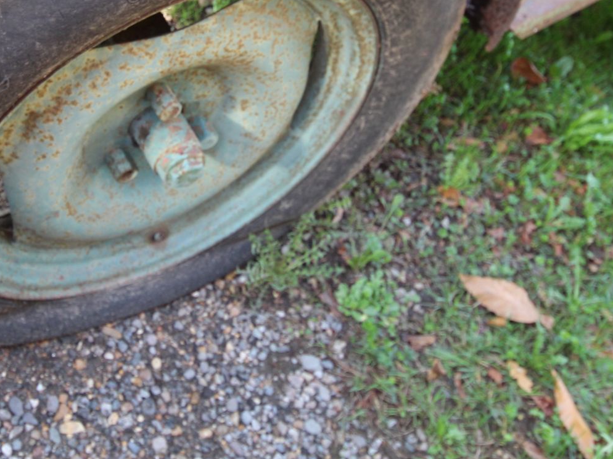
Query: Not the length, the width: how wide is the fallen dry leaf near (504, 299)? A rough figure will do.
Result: Roughly 3 cm.
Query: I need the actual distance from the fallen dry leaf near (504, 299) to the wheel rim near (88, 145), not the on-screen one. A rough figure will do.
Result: It comes to 46 cm.
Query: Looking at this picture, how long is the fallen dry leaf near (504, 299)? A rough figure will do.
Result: close to 10 cm
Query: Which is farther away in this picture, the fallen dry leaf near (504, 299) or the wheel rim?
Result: My answer is the fallen dry leaf.
